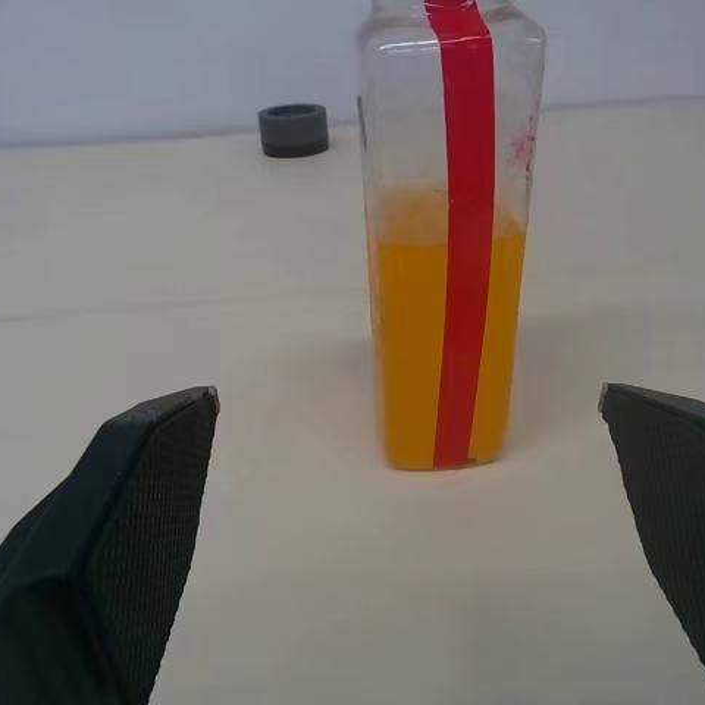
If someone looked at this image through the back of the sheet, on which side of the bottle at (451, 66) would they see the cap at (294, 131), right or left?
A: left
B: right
B
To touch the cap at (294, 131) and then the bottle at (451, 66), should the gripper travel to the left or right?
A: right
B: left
A
